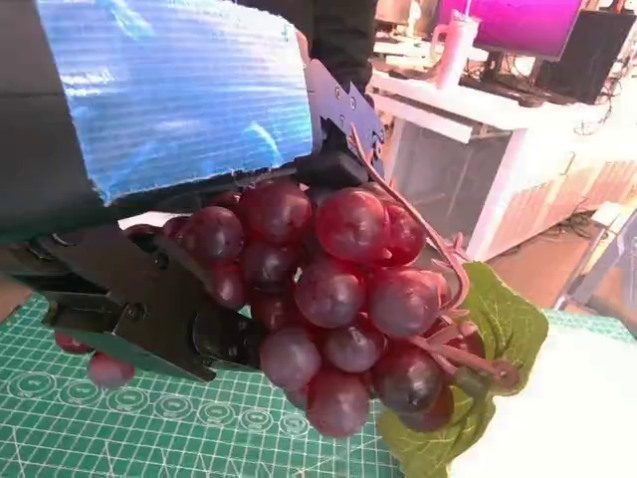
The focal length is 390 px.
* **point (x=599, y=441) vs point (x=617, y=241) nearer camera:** point (x=599, y=441)
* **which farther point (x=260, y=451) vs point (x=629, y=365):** point (x=629, y=365)
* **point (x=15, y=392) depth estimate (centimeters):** 26
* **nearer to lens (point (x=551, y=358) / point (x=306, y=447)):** point (x=306, y=447)
